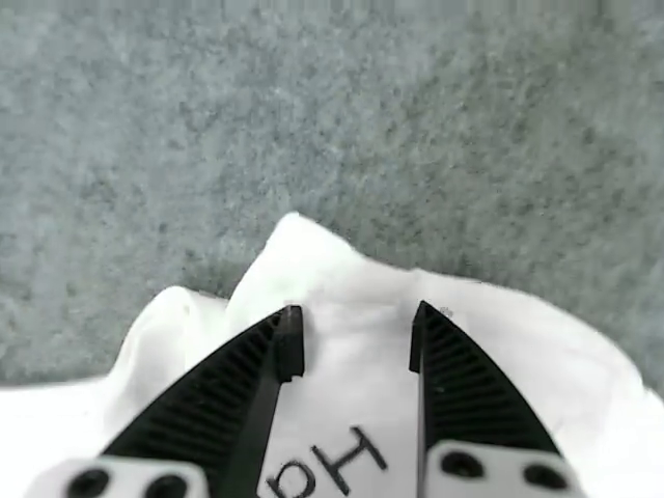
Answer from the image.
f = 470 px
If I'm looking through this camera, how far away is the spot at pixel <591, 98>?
Maybe 12.6 cm.

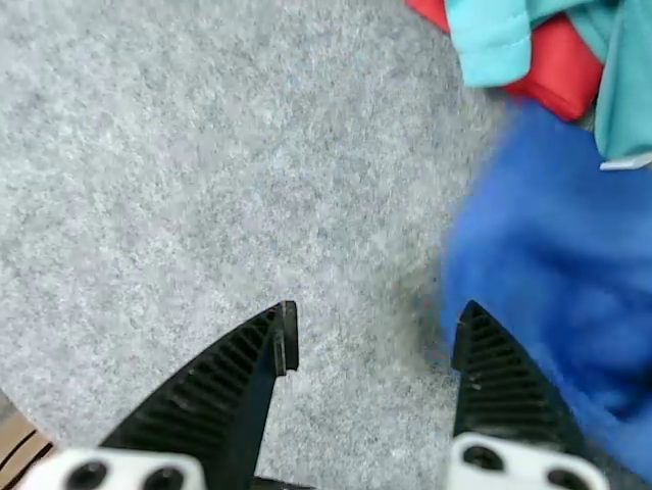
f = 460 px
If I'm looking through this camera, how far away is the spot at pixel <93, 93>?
Maybe 16.8 cm.

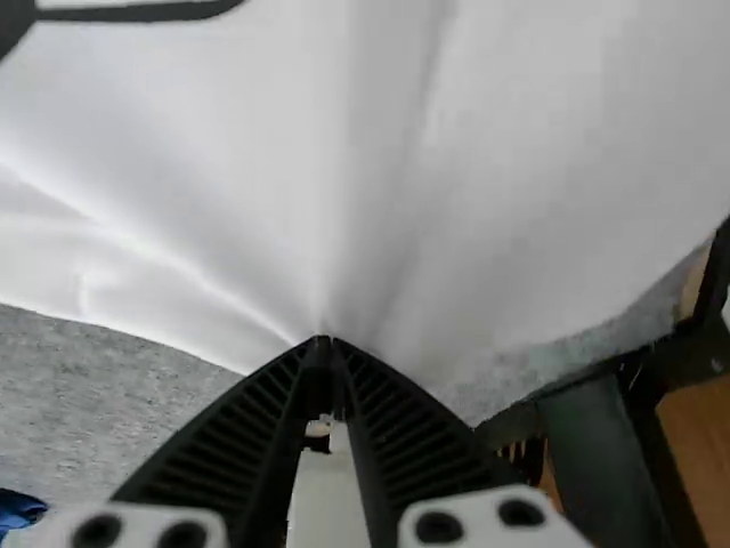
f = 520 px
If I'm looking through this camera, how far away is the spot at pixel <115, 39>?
Maybe 11.1 cm.

